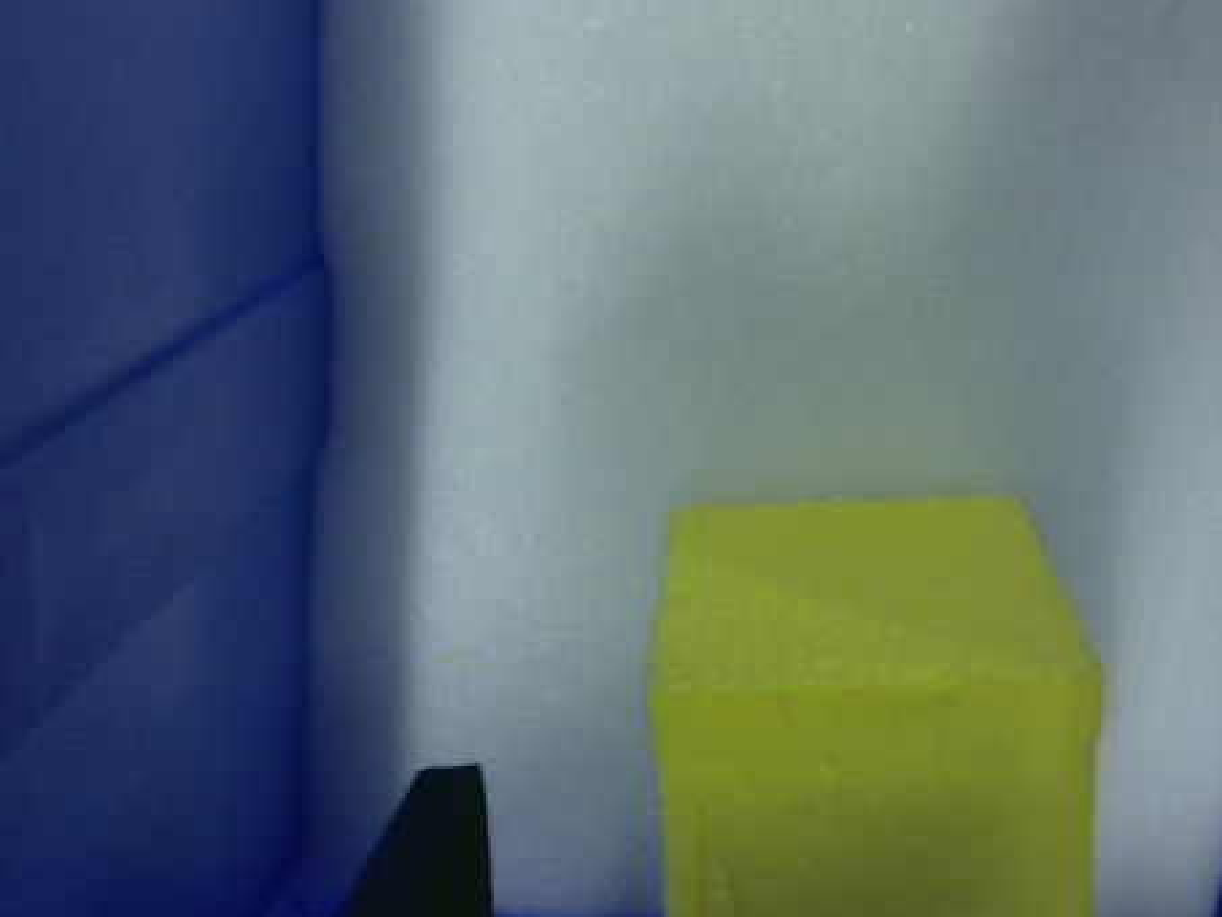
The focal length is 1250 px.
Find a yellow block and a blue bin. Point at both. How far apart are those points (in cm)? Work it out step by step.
Yellow block: pixel (878, 683), depth: about 15.9 cm
Blue bin: pixel (111, 284), depth: about 14.8 cm
Gap in the image plane: about 10.5 cm
Depth gap = 15.9 - 14.8 = 1.1 cm
Straight-line distance = sqrt(gap in the image plane^2 + depth gap^2) = sqrt(10.5^2 + 1.1^2) = 10.6 cm
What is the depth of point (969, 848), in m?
0.164
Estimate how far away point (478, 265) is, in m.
0.203
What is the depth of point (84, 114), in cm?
14.0
